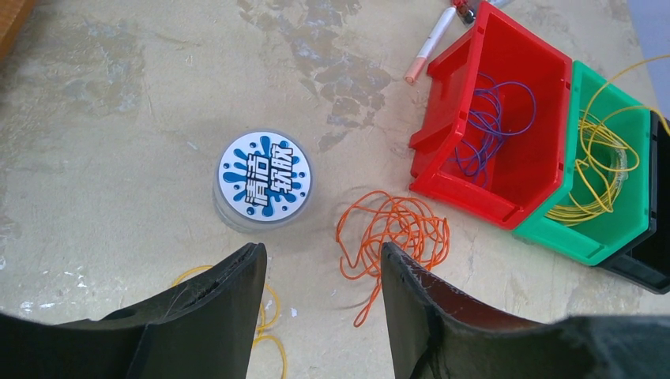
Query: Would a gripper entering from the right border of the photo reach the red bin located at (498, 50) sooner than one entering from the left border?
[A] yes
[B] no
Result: A
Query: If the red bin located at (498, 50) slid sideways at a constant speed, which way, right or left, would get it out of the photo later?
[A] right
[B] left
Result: B
